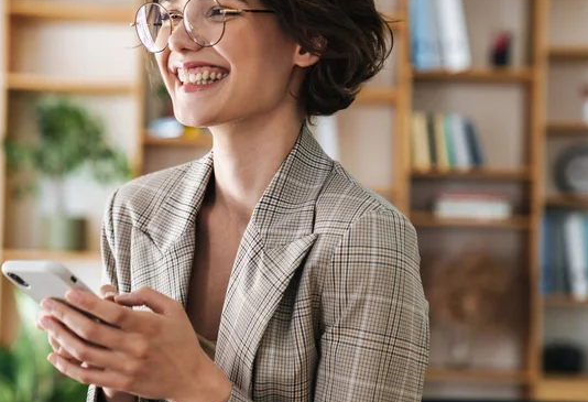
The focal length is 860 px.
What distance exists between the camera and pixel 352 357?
40.0 inches

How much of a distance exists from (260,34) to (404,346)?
42 centimetres

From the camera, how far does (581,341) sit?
14.4 feet

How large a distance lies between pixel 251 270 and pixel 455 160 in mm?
3223

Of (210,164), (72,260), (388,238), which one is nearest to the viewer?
(388,238)

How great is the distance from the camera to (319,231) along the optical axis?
3.52 ft

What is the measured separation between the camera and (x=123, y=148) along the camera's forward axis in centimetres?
429

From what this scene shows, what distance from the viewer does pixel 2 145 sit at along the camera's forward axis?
12.9ft

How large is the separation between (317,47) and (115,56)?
10.9ft

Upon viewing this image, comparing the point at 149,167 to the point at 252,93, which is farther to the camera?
the point at 149,167

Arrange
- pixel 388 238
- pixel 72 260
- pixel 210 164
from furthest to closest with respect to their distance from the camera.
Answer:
pixel 72 260 → pixel 210 164 → pixel 388 238

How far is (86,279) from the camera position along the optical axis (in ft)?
14.0

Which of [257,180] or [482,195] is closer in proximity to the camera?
[257,180]

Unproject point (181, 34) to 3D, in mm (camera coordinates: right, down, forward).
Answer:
(-141, -208, 1076)

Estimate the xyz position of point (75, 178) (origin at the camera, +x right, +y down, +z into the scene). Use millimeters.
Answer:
(-1082, -109, 4259)

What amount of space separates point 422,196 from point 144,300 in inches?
142

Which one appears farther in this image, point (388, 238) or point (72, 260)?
point (72, 260)

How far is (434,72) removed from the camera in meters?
4.15

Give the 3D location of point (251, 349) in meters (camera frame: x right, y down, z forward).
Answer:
(-0.05, 0.18, 1.05)

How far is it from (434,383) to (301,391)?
349 cm

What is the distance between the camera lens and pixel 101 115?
14.0ft

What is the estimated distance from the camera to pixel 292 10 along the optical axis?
1077 millimetres

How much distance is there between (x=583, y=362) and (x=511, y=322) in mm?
453
